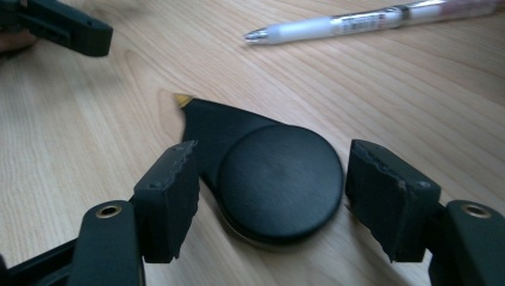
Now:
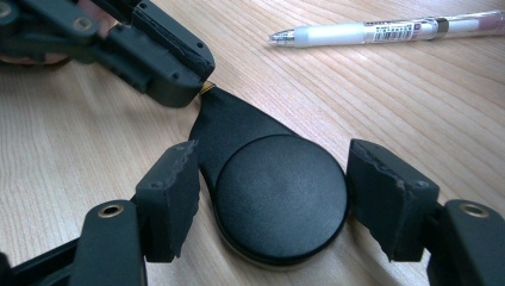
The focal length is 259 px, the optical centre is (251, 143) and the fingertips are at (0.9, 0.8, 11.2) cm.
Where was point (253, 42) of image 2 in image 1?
[230, 43]
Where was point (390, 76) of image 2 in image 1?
[357, 65]
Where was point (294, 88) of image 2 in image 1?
[268, 82]
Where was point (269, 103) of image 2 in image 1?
[244, 97]
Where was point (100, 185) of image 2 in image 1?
[91, 182]
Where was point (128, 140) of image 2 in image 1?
[116, 140]
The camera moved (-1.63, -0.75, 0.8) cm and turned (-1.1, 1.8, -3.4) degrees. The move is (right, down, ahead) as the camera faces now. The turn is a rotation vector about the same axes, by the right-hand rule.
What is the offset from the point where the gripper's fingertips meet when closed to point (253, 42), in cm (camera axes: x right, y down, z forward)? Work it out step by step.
In image 1: (230, 43)
Lens distortion: small
Corrected for the turn = (230, 43) rotated by (1.1, -1.8, 3.4) degrees = (228, 36)
Parallax in x = 228 - 253 = -25 px
Pixels from centre = 228 - 251 = -23 px
Depth = (focal length · move right - pixels from centre · move ahead) / parallax = (259 · (-1.63) - (-23) · 0.8) / (-25) = (-422.17 - (-18.4)) / (-25) = -403.77 / (-25) = 16.2 cm
Right of the camera = (x - centre x) · depth / focal length = (253 - 251) · 16.2 / 259 = 0.1 cm
Down from the camera = (y - centre y) · depth / focal length = (42 - 143) · 16.2 / 259 = -6.3 cm
Offset = (right, down, depth) - fingertips = (0.1, -6.3, 16.2) - (0.9, 0.8, 11.2) = (-0.8, -7.1, 5.0) cm
Between the fingers? no
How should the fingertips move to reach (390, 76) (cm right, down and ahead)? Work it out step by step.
In image 1: (357, 65)
Lens distortion: small
Corrected for the turn = (357, 65) rotated by (1.1, -1.8, 3.4) degrees = (353, 67)
Parallax in x = 353 - 390 = -37 px
Pixels from centre = 353 - 251 = 102 px
Depth = (focal length · move right - pixels from centre · move ahead) / parallax = (259 · (-1.63) - 102 · 0.8) / (-37) = (-422.17 - 81.6) / (-37) = -503.77 / (-37) = 13.6 cm
Right of the camera = (x - centre x) · depth / focal length = (390 - 251) · 13.6 / 259 = 7.3 cm
Down from the camera = (y - centre y) · depth / focal length = (76 - 143) · 13.6 / 259 = -3.5 cm
Offset = (right, down, depth) - fingertips = (7.3, -3.5, 13.6) - (0.9, 0.8, 11.2) = (6.4, -4.3, 2.4) cm
Between the fingers? no
